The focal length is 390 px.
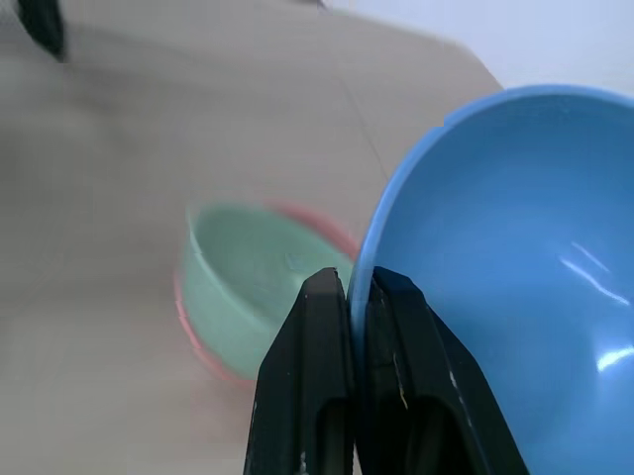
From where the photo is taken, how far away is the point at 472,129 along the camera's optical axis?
0.091 m

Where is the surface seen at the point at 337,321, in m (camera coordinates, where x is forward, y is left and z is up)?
(0.068, -0.005, -0.015)

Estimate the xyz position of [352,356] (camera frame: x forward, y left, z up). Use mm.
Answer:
(65, -7, -20)

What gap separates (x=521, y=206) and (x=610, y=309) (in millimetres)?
50

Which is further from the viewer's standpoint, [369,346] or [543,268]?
[543,268]

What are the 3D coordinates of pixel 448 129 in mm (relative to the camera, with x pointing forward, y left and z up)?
(84, -30, 23)

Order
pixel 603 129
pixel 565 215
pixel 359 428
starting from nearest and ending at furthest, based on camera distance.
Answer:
pixel 359 428
pixel 603 129
pixel 565 215

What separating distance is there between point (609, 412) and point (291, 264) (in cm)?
16.2

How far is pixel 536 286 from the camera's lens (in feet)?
0.436

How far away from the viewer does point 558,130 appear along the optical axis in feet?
0.350

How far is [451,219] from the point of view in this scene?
11.8 centimetres

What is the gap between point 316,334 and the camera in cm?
6.6

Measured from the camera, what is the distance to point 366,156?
0.440 metres

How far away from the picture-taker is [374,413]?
64 mm

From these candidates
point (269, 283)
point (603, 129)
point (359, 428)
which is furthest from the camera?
point (269, 283)

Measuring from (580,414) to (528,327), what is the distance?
33 mm

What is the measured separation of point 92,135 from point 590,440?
36.8cm

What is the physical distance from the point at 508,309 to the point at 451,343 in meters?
0.078

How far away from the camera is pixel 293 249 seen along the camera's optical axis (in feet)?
0.824

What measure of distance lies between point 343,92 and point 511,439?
0.503 metres

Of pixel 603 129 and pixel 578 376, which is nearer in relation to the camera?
pixel 603 129

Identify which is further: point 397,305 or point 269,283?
point 269,283

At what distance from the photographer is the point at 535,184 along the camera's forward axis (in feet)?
0.404
